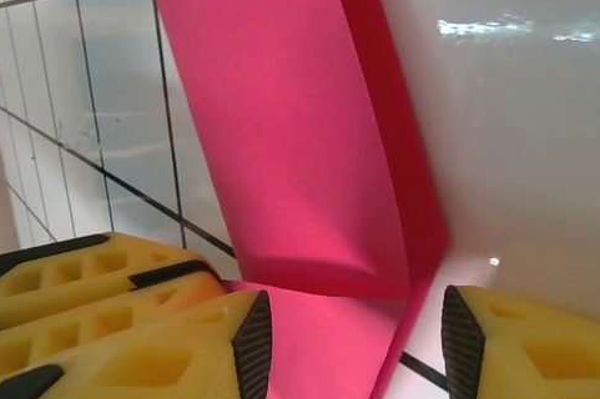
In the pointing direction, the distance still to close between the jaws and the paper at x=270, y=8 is 4.8 centimeters.
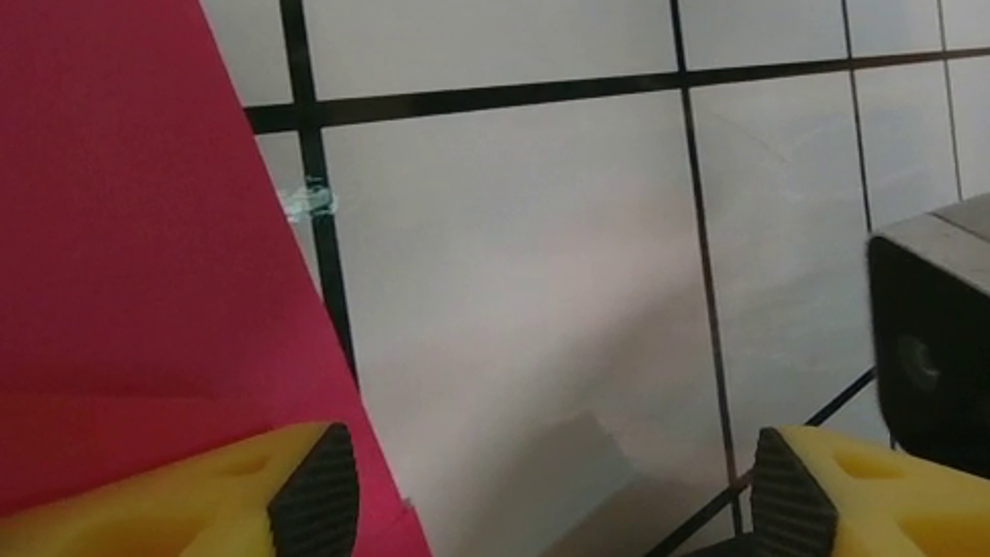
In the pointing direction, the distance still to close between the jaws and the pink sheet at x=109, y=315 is 0.7 centimeters.
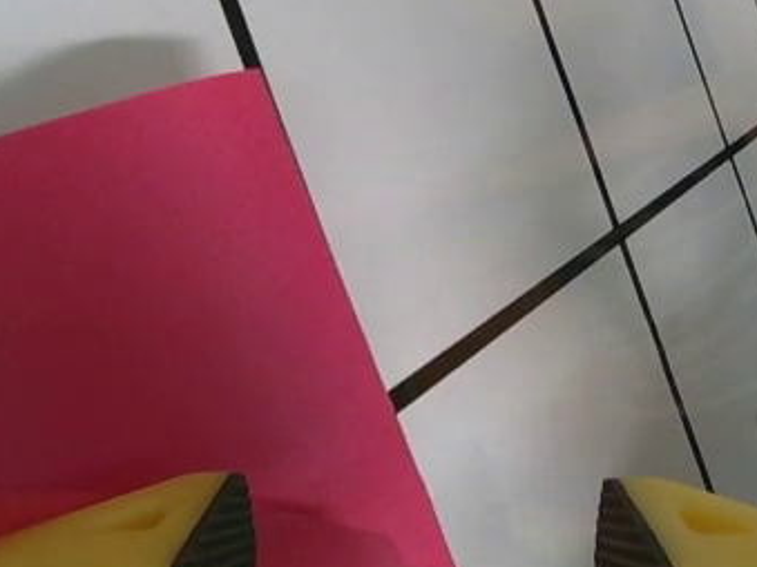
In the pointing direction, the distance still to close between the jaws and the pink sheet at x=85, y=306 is 1.6 centimeters.
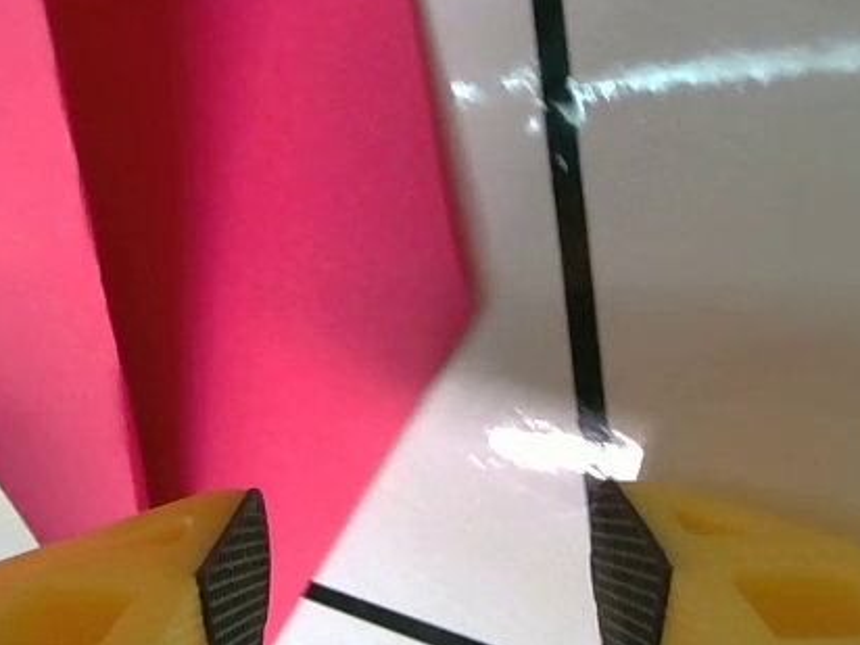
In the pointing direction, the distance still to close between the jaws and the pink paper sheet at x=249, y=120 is 4.6 centimeters.
